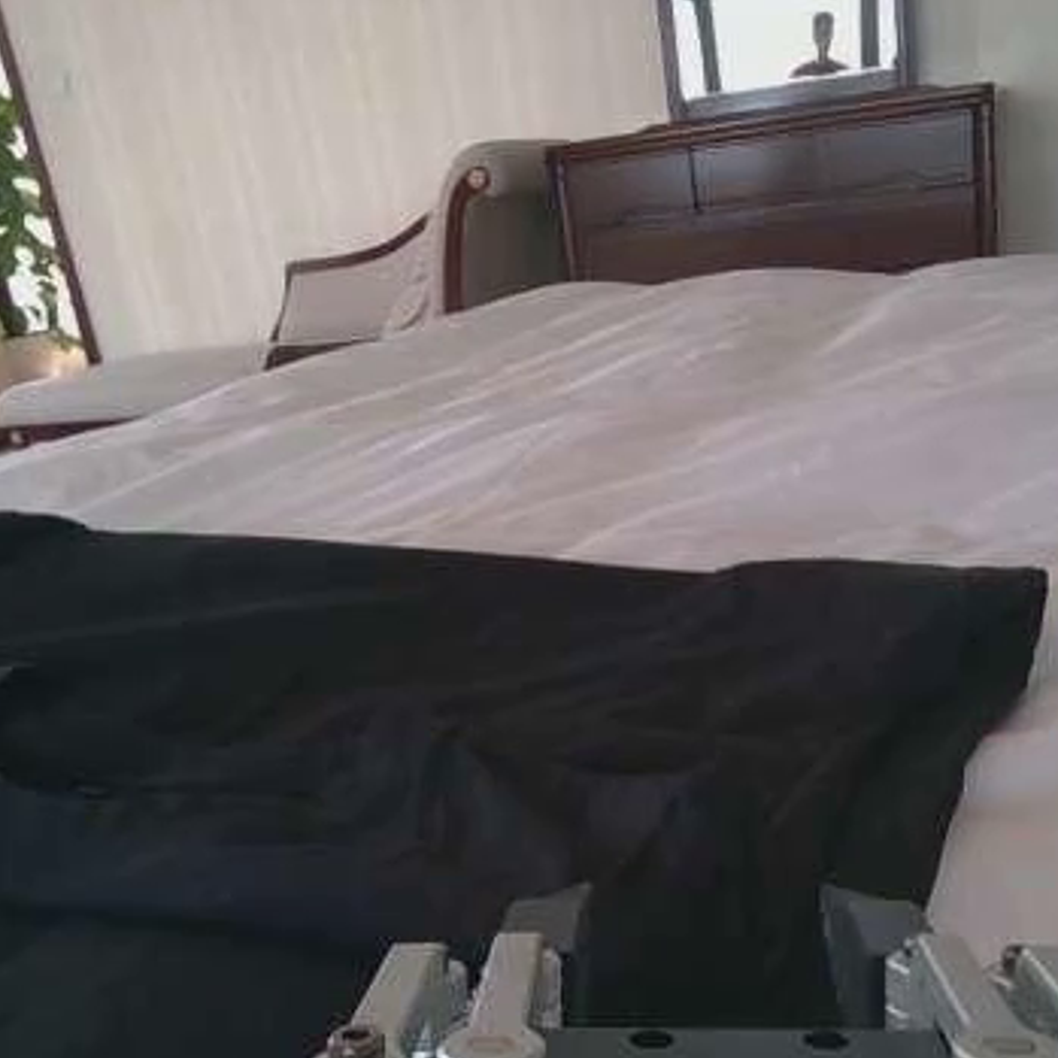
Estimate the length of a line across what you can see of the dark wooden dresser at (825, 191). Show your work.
Real size ≈ 112.2 cm
Endpoints: (566, 229), (992, 167)
Size in the image = √((992 − 566)² + (229 − 167)²) = 430 px
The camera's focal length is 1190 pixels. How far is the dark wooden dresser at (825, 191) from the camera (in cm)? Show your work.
Distance from the camera = focal length × real size / size in the image = 1190 × 112.2 / 430 = 310.5 cm
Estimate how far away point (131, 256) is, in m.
4.251
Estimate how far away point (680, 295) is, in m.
1.439
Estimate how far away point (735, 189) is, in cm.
306.7
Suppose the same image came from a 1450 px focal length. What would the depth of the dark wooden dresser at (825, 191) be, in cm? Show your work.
Distance from the camera = focal length × real size / size in the image = 1450 × 112.2 / 430 = 378.3 cm
